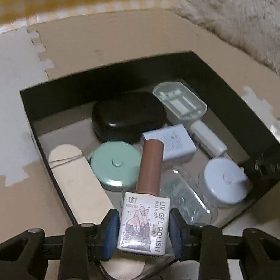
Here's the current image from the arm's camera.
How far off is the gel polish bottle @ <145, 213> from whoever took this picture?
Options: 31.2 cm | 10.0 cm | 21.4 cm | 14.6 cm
14.6 cm

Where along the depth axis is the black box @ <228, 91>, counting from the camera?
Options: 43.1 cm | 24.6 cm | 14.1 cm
24.6 cm

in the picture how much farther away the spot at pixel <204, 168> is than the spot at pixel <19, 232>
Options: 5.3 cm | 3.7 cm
5.3 cm

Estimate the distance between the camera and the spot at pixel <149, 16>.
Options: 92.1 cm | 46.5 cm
46.5 cm

